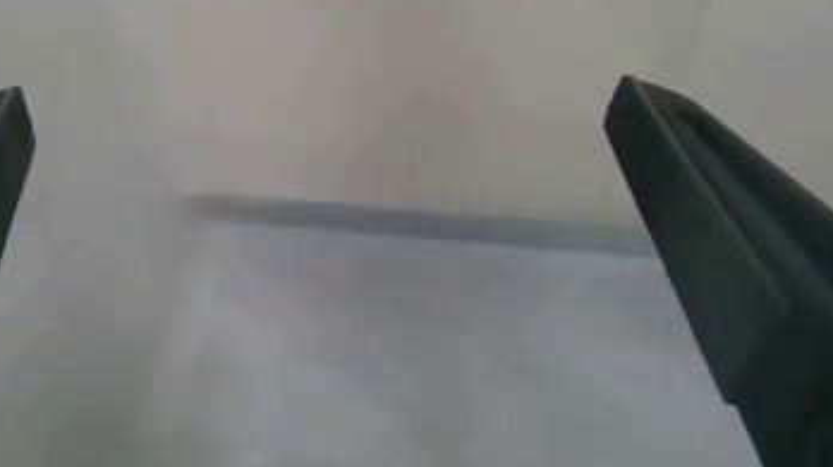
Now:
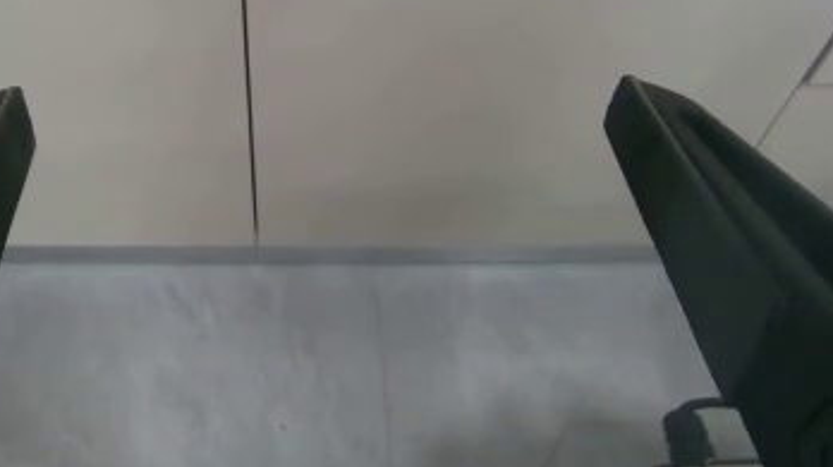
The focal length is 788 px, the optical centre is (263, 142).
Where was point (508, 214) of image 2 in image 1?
out of view
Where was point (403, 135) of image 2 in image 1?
[806, 123]
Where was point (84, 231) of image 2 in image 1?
[450, 203]
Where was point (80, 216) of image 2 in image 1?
[451, 188]
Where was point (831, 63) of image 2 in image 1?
out of view
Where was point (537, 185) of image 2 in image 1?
out of view
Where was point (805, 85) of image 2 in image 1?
out of view
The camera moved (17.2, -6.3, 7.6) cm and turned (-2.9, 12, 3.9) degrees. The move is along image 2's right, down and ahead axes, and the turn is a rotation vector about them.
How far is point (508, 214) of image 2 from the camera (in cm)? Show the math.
In image 1: out of view, so can't triangulate
Depth by eye ≈ 64.4 cm
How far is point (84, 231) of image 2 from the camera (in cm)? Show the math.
In image 1: (450, 203)
Lens distortion: small
Without the rotation = (450, 203) rotated by (2.9, -12, -3.9) degrees = (284, 155)
Shift in x = 284 - 84 = 200 px
Pixels from centre = 284 - 263 = 21 px
Depth = (focal length * move right - pixels from centre * move ahead) / shift = (788 * 17.2 - 21 * 7.6) / 200 = (13553.6 - 159.6) / 200 = 13394 / 200 = 67.0 cm
